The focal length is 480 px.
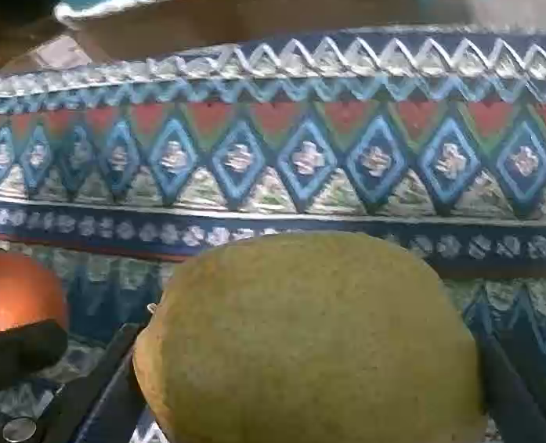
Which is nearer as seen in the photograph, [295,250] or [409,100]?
[295,250]

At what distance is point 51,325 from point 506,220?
0.199 meters

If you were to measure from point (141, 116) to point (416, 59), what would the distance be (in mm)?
153

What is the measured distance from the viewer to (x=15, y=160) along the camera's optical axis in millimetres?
296

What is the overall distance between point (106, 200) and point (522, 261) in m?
0.226

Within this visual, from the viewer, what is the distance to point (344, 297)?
0.089 m

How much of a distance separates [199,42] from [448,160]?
1.065 feet

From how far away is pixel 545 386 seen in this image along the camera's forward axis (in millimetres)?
79

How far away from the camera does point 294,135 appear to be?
243 mm

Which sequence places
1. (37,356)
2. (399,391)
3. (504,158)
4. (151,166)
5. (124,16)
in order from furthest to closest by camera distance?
(124,16) → (151,166) → (504,158) → (37,356) → (399,391)

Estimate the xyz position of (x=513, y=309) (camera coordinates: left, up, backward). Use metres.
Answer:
(-0.109, -0.041, -0.199)

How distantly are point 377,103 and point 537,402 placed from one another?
182 mm

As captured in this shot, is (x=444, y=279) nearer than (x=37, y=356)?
No

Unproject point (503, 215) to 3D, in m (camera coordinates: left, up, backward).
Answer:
(-0.108, 0.002, -0.210)

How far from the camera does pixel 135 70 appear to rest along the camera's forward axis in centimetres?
26.5

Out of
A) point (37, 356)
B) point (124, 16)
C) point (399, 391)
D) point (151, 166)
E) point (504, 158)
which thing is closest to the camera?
point (399, 391)

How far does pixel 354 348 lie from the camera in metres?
0.084

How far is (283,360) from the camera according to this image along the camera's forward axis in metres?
0.083

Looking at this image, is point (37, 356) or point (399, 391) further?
point (37, 356)

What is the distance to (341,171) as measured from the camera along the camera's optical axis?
0.235 m

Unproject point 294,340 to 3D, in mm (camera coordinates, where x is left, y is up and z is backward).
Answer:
(-4, -21, -84)

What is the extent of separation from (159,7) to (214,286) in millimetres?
387

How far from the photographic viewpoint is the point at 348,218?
23.1cm
